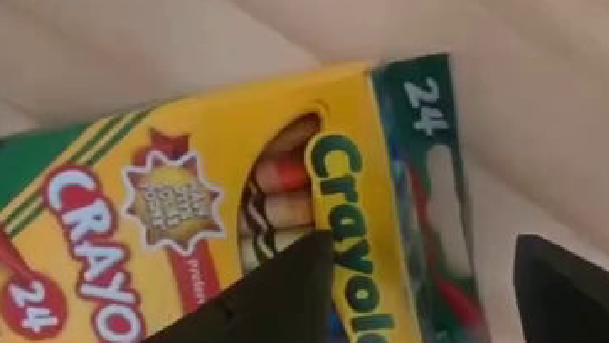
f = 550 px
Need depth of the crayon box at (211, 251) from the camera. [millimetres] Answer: 115 millimetres
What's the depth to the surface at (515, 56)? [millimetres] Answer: 110 millimetres
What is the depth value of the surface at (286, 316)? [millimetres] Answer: 75 millimetres
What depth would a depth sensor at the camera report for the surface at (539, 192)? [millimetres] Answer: 115 millimetres
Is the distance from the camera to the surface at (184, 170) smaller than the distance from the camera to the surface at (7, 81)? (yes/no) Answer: yes
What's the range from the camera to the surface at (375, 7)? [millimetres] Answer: 116 millimetres
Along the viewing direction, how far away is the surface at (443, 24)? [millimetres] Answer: 113 millimetres
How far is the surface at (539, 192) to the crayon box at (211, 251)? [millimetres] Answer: 71 millimetres
